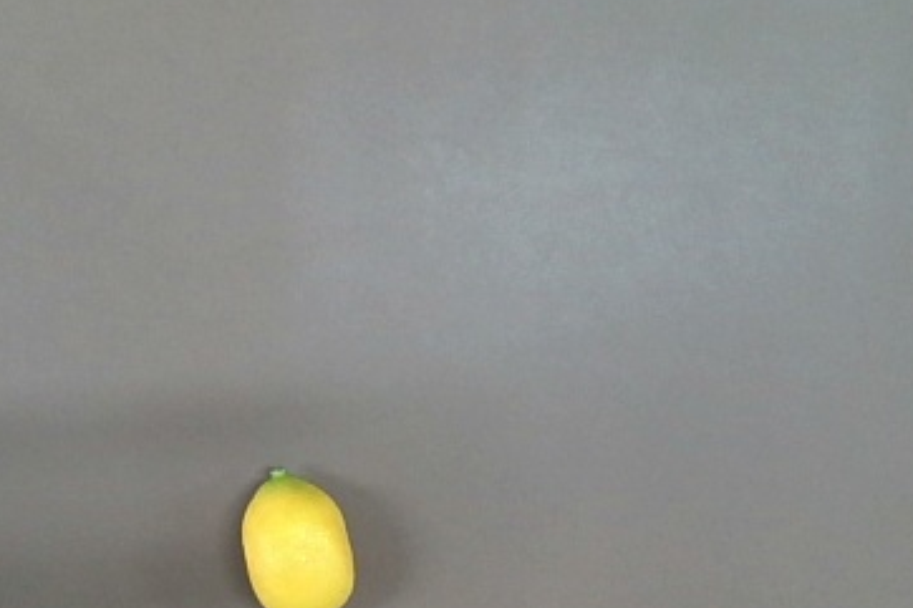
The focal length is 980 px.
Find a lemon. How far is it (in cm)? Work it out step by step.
Location: (298, 546)
Edges: (245, 561), (346, 535)
Apparent size = √((346 − 245)² + (561 − 535)²) = 104 px
Real size ≈ 5.8 cm
Depth = focal length × real size ÷ apparent size = 980 × 5.8 ÷ 104 = 54.7 cm
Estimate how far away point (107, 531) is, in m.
0.605
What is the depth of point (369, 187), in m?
0.563
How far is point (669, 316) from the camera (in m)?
0.565
